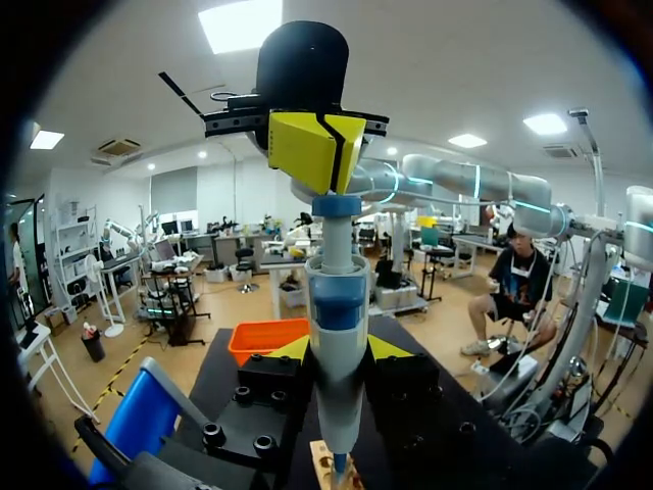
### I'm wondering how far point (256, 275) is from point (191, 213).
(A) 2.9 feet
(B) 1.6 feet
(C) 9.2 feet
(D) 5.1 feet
(C) 9.2 feet

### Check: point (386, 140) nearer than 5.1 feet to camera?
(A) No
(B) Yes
(A) No

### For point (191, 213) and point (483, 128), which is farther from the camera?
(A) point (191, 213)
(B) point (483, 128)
(A) point (191, 213)

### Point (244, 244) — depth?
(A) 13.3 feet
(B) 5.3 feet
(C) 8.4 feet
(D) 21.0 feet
(A) 13.3 feet

